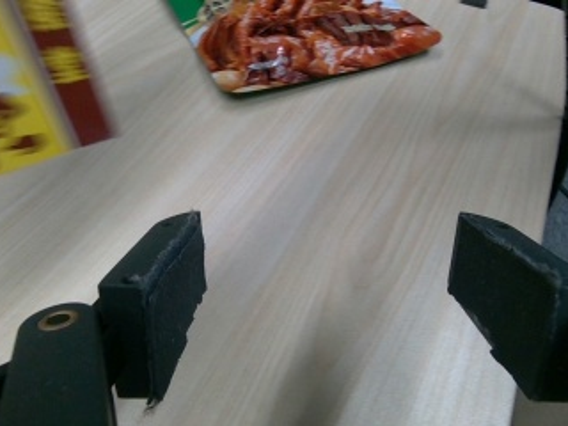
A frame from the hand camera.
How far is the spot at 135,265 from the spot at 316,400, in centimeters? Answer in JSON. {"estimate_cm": 9.5}
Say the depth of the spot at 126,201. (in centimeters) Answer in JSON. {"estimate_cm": 18.5}
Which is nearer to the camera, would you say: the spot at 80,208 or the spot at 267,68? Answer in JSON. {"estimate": "spot at 80,208"}
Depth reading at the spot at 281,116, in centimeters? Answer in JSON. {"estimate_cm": 22.4}
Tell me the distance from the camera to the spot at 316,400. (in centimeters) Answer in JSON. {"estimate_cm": 13.8}
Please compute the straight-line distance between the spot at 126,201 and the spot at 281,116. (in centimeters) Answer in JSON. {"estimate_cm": 9.7}
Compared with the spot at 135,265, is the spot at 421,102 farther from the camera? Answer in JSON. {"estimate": true}
